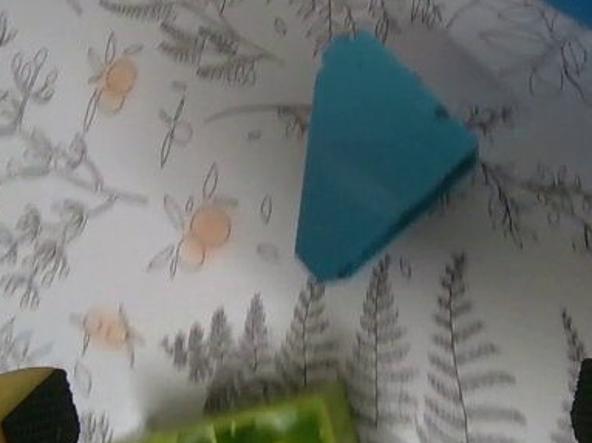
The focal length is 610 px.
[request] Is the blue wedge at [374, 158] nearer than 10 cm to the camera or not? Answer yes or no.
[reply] no
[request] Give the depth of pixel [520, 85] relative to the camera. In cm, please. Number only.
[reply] 15.7
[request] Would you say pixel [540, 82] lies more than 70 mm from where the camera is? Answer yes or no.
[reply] yes
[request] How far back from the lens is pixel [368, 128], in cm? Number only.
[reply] 13.6
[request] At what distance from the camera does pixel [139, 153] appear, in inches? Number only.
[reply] 7.4
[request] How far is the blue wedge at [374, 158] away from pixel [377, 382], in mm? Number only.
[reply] 64
